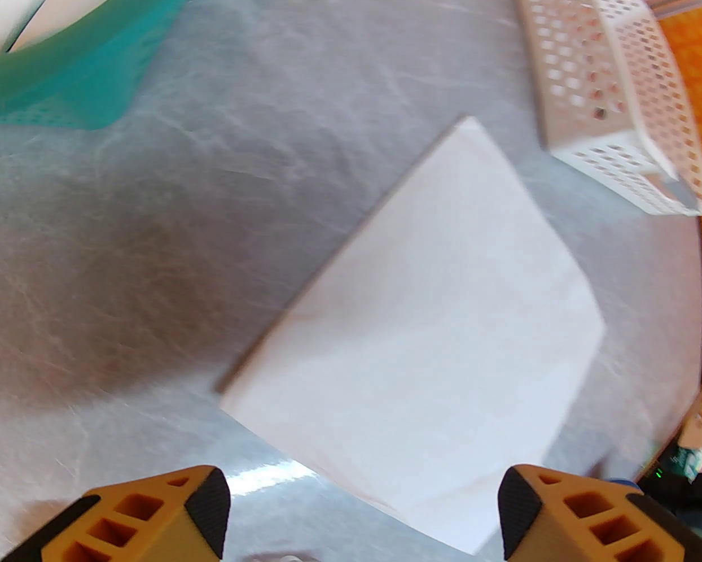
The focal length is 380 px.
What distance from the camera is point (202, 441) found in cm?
14.3

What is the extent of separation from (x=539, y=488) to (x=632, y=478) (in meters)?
0.418

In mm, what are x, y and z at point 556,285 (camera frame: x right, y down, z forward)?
(136, 2, 224)

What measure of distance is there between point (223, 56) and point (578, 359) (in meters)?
0.294

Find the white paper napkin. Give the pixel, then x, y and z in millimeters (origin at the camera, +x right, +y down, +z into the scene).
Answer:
[424,331], at (36, 25, 183)

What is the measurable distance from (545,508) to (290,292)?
5.02 inches

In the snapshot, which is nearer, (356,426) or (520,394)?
(356,426)

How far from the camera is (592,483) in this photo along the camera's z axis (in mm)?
66

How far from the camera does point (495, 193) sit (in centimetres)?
20.5

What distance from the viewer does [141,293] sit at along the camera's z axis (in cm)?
13.6

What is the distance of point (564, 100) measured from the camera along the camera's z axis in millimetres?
204

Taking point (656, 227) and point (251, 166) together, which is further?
point (656, 227)

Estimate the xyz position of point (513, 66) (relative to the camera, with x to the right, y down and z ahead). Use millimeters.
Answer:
(117, -157, 222)

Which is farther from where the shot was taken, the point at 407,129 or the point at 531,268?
the point at 531,268

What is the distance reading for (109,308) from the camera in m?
0.131

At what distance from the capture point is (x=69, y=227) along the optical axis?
0.124m

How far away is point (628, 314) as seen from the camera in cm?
27.0

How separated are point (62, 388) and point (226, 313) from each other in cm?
8.5
